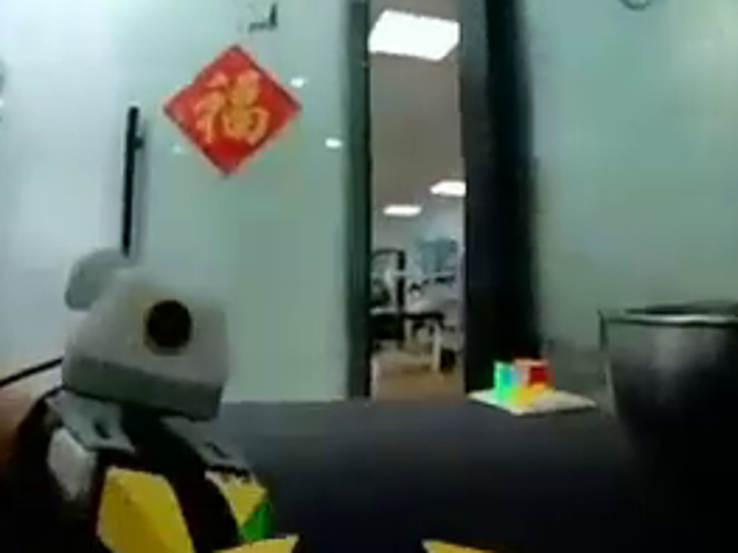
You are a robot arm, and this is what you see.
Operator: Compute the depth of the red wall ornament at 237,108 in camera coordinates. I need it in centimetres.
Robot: 179.5
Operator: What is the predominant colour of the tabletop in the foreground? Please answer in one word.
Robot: Black
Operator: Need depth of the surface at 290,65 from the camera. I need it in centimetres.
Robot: 182.5
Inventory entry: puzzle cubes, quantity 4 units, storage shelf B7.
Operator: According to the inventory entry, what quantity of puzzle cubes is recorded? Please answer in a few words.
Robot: 4 units
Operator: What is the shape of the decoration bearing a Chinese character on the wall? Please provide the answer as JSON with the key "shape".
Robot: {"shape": "diamond"}
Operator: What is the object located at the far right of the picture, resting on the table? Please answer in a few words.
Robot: A dark, shiny bowl-like container
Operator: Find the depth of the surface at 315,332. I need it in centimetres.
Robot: 180.6
